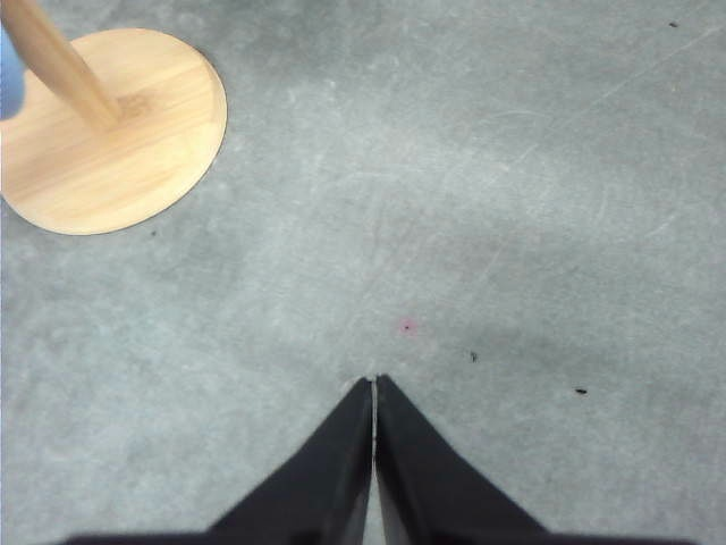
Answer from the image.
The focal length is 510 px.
### Work out how much farther the surface at x=60, y=245 lies from the camera than the surface at x=393, y=437 does.
About 212 mm

### Work out how much farther the surface at x=396, y=141 lies from the camera than the surface at x=614, y=469 does.
About 75 mm

### In this picture, how far from the camera is the surface at x=306, y=192?
About 306 mm

### Looking at this photo, what's the depth of the surface at x=292, y=80?
About 337 mm

### I want to know how far the surface at x=241, y=78 is from the camera.
About 341 mm

### Give an estimate of the distance between the surface at x=60, y=245 and the surface at x=396, y=141.
About 209 mm

